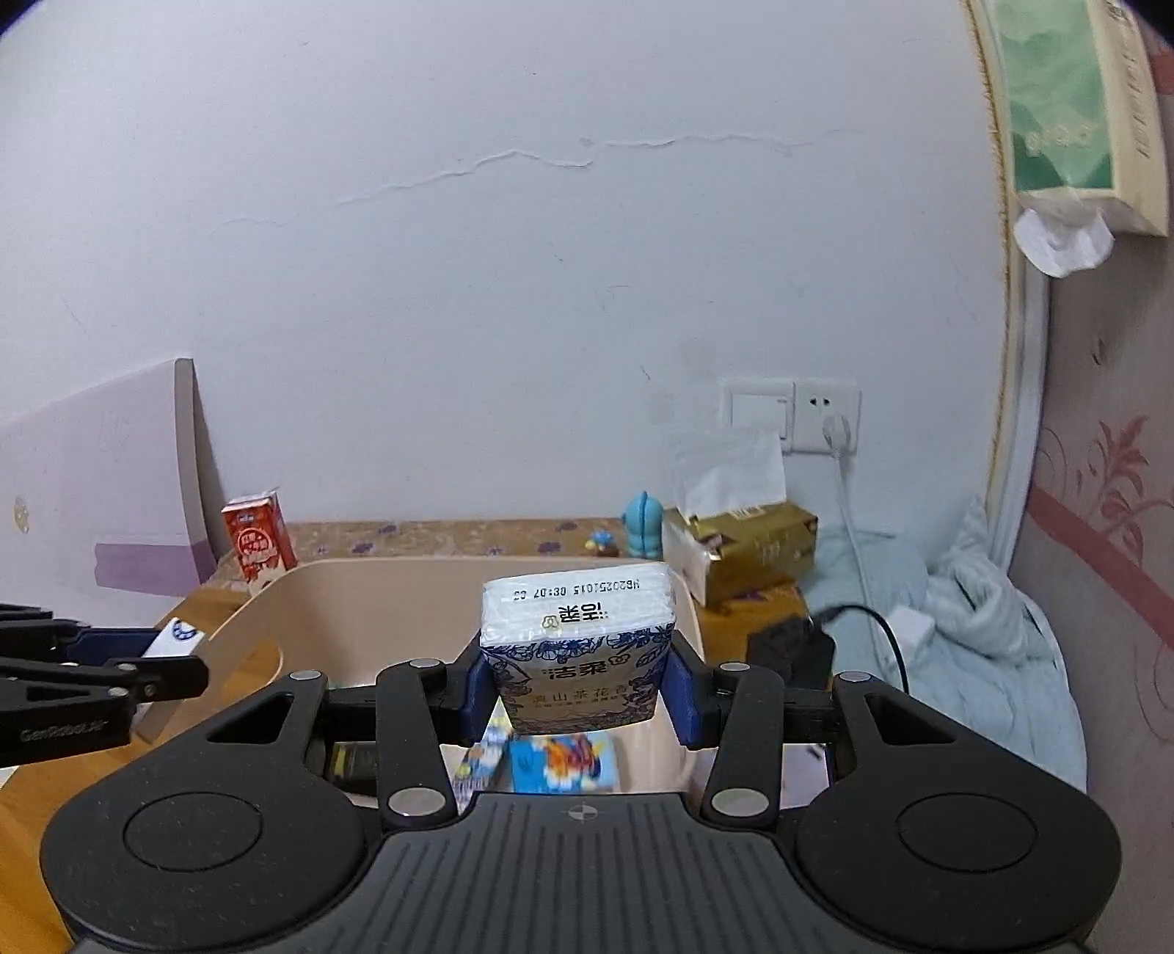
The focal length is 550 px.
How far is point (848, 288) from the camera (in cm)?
56.1
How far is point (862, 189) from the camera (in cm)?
50.4
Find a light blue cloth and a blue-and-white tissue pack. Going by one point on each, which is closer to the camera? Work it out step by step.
Light blue cloth: at (1009, 690), depth ≈ 41.7 cm
Blue-and-white tissue pack: at (572, 643), depth ≈ 11.2 cm
Depths: 11.2 < 41.7
Closer: blue-and-white tissue pack
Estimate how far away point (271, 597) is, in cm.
36.0
